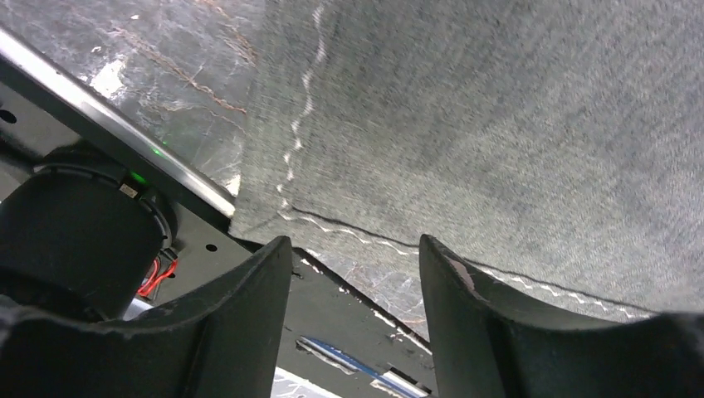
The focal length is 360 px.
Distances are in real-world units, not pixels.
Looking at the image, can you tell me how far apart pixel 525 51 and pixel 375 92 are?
0.06 metres

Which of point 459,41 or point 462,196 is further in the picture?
point 462,196

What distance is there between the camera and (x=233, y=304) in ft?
0.27

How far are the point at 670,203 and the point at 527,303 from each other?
0.17 metres

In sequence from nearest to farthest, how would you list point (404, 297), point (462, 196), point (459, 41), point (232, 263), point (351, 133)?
point (459, 41), point (351, 133), point (462, 196), point (232, 263), point (404, 297)

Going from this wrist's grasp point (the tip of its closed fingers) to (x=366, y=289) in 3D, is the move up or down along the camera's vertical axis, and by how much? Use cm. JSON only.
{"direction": "down", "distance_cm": 4.1}

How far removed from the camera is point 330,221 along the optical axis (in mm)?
196

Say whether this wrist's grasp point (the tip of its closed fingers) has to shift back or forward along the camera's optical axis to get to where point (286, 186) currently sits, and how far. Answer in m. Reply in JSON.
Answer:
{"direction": "forward", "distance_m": 0.031}

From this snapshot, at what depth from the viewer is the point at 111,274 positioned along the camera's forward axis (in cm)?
14.3

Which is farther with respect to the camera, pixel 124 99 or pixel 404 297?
pixel 404 297

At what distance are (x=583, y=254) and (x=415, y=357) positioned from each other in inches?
6.21

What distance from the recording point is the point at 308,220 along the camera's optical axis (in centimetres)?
19.6

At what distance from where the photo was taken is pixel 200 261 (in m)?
0.20

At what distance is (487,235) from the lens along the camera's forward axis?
203mm

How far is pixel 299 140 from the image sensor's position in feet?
0.53

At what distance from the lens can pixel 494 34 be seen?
132 mm

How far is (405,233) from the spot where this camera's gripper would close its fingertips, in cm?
6.0

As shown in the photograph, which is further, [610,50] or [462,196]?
[462,196]

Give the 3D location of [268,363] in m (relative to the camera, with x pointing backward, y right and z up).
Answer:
(-0.110, -0.028, -0.051)

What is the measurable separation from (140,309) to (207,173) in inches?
5.37

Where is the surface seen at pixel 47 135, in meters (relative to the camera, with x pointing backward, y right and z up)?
(-0.153, -0.133, 0.028)

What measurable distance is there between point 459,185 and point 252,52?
112 mm

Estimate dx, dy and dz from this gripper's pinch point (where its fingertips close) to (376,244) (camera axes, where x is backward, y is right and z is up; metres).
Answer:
(-0.059, 0.013, -0.007)

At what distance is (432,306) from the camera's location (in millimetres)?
120

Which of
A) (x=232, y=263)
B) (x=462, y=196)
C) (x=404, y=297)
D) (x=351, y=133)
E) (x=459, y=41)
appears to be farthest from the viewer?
(x=404, y=297)

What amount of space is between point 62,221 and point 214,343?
0.11m

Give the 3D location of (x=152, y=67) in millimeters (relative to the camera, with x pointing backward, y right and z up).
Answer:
(-141, -81, 53)
